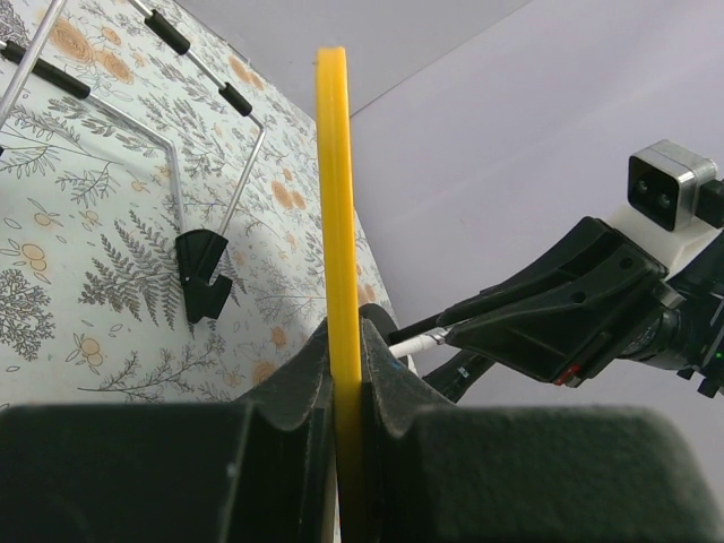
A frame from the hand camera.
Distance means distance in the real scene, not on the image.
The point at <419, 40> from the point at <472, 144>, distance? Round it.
20 centimetres

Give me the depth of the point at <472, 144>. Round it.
75 centimetres

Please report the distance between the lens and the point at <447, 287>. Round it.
74 centimetres

